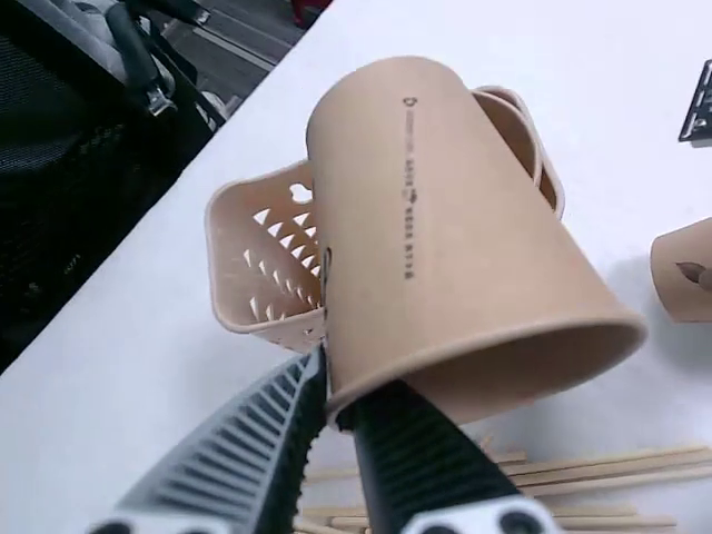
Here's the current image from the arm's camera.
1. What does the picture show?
A black ribbed gripper holds a tan cup by its rim above a white table with a perforated basket, thin sticks and another tan item on it.
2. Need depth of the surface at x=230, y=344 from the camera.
~38.5 cm
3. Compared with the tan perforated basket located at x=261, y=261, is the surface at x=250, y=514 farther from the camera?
No
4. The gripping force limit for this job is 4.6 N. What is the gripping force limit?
The gripping force limit is 4.6 N.
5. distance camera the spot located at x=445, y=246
~10.8 cm
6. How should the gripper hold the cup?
Grip it gently by the rim so that its wall doesn't bend or slip.
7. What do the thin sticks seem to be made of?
The thin sticks look like they are made of wood or bamboo.
